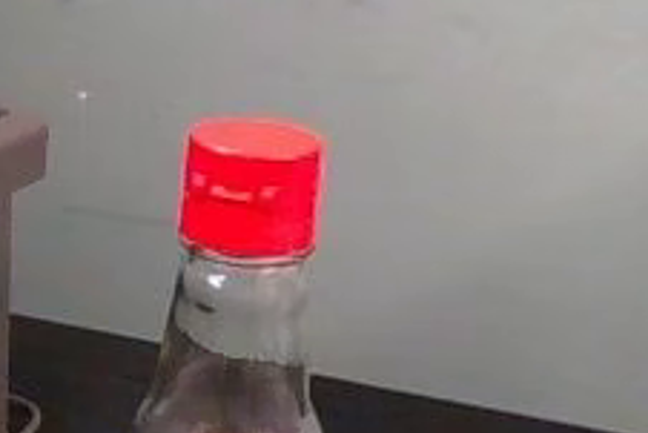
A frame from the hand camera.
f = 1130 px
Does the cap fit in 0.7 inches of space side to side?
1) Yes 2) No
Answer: 2)
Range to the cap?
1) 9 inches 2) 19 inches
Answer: 1)
